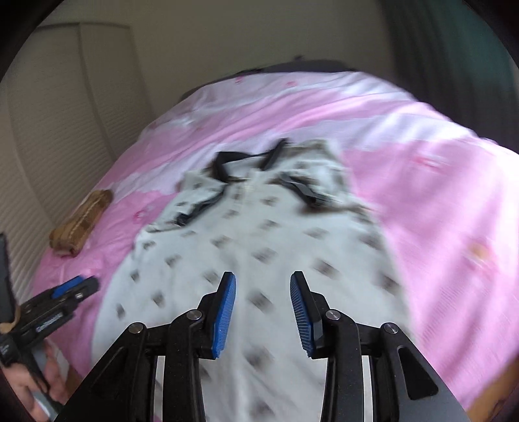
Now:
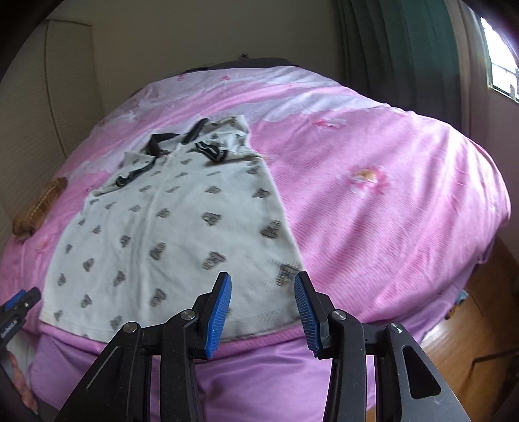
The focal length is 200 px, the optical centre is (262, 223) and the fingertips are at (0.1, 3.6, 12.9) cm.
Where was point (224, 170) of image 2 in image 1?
[327, 228]
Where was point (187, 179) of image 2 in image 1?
[278, 235]
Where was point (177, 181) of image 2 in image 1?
[265, 237]
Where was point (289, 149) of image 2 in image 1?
[398, 199]
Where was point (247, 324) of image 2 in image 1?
out of view
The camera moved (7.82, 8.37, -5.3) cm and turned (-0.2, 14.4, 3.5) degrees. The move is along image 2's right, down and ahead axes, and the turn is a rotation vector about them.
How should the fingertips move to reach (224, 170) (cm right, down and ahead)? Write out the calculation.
Same point in image 1: (327, 228)
Lens distortion: small
With the camera's turn undone = (327, 228) rotated by (0.2, -14.4, -3.5) degrees = (275, 225)
Disparity in y = 225 - 170 = 55 px
Pixels from centre = 225 - 223 = 2 px
Depth = (focal length · move down - pixels from centre · move ahead) / disparity = (200 · 8.37 - 2 · (-5.3)) / 55 = (1674 - (-10.6)) / 55 = 1684.6 / 55 = 30.6 cm
Right of the camera ≈ -6.1 cm
Down from the camera ≈ -8.3 cm
From the fingertips = (right, down, depth) - fingertips = (-6.1, -8.3, 30.6) - (0.1, 3.6, 12.9) = (-6.2, -11.9, 17.7) cm
Between the fingers? no
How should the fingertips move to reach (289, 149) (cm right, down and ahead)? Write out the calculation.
Same point in image 1: (398, 199)
Lens distortion: noticeable, but triangulation still works here
With the camera's turn undone = (398, 199) rotated by (0.2, -14.4, -3.5) degrees = (333, 195)
Disparity in y = 195 - 149 = 46 px
Pixels from centre = 195 - 223 = -28 px
Depth = (focal length · move down - pixels from centre · move ahead) / disparity = (200 · 8.37 - (-28) · (-5.3)) / 46 = (1674 - 148.4) / 46 = 1525.6 / 46 = 33.2 cm
Right of the camera ≈ 4.7 cm
Down from the camera ≈ -13.0 cm
From the fingertips = (right, down, depth) - fingertips = (4.7, -13.0, 33.2) - (0.1, 3.6, 12.9) = (4.6, -16.6, 20.3) cm
Between the fingers? no
